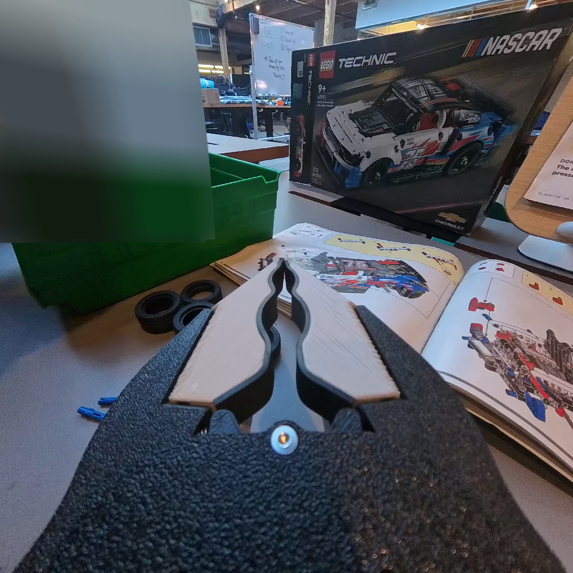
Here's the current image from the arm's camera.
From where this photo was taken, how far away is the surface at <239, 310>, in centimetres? approx. 9.5 centimetres
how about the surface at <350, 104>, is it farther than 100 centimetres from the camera nope
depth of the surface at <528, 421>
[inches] approx. 5.6 inches
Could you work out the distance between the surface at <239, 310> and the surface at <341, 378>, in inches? approx. 1.8 inches
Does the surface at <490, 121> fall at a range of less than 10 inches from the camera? nope
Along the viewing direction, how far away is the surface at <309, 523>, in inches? approx. 1.6 inches
